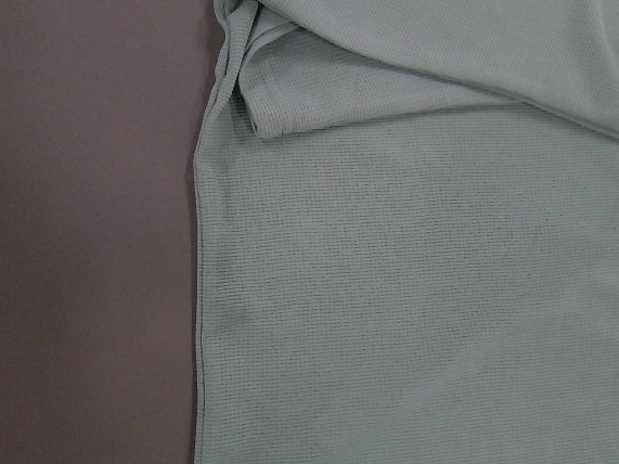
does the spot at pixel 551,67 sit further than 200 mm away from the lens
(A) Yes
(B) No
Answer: A
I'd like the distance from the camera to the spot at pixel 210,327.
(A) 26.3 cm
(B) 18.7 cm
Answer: A
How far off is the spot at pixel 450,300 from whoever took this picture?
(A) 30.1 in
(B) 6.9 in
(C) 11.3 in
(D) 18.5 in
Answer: C
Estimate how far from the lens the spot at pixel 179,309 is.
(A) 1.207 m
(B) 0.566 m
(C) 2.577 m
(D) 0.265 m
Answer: D
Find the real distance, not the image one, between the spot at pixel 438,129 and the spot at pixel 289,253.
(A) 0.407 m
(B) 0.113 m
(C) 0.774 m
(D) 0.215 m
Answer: B
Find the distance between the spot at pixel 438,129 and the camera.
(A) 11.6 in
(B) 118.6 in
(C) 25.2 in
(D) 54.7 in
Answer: A
